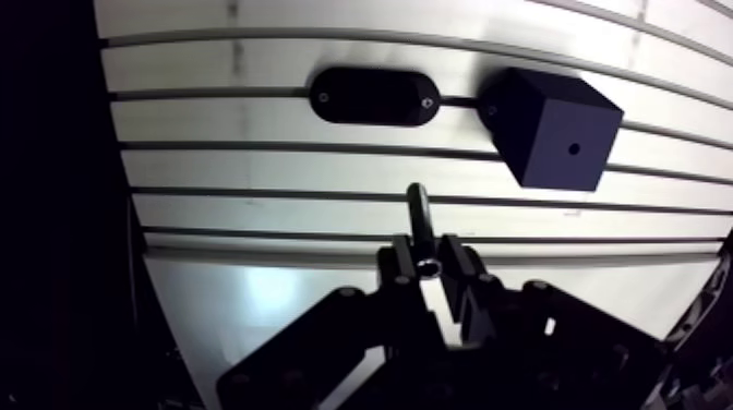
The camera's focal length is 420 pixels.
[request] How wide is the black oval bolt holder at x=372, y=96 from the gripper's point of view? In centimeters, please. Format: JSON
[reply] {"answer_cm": 4}
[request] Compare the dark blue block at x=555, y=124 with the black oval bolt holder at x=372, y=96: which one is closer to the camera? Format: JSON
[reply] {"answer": "dark blue block"}
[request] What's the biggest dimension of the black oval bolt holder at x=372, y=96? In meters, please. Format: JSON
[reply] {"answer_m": 0.11}
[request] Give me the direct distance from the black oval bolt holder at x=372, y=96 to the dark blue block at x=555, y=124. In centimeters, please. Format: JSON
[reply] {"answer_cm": 14}
